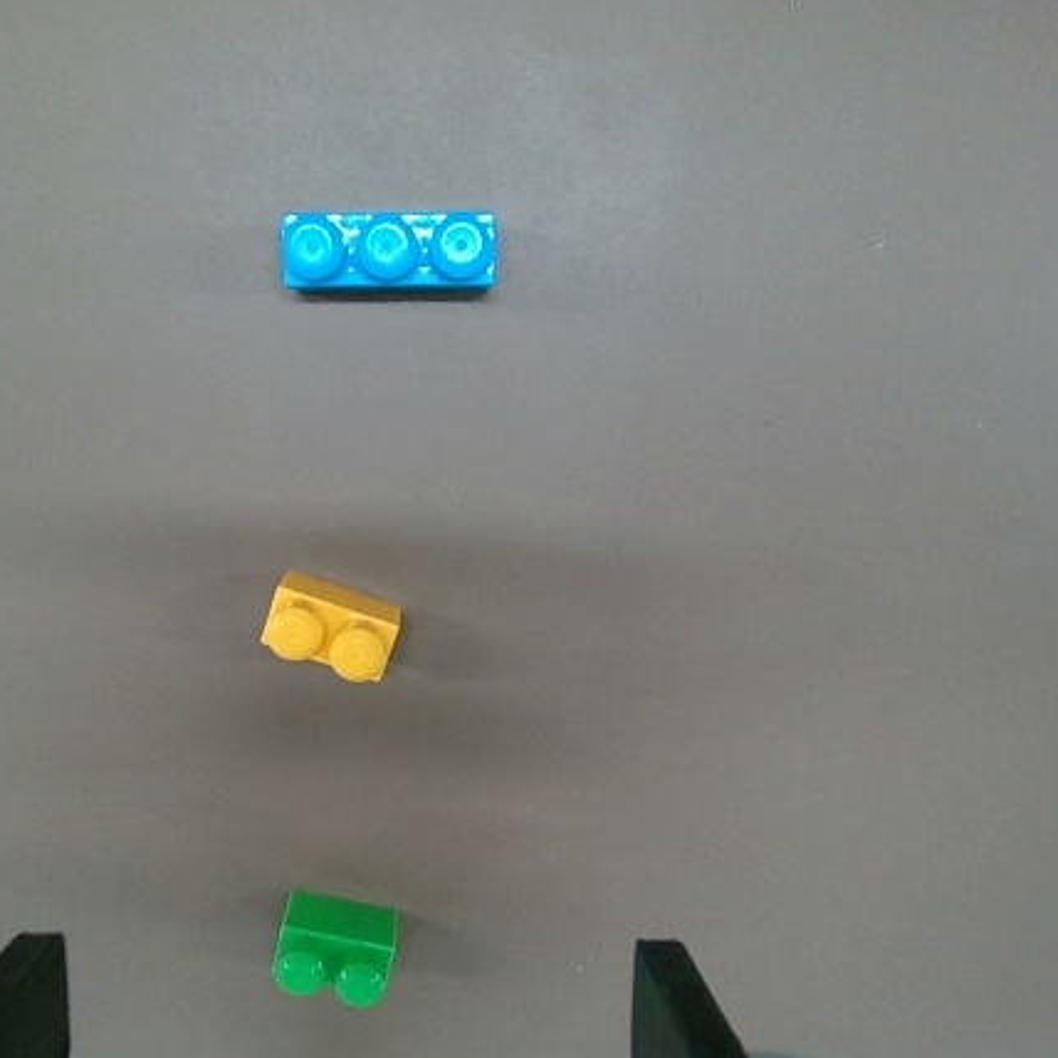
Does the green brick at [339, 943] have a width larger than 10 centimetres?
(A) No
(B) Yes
A
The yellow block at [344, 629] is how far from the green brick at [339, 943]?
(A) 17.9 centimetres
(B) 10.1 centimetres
A
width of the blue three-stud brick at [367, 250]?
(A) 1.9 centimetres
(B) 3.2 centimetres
B
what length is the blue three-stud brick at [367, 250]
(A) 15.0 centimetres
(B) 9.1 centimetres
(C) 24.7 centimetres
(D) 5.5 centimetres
B
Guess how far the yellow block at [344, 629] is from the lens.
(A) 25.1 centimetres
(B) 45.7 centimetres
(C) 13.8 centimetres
B
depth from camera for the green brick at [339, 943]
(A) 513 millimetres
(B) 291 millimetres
A
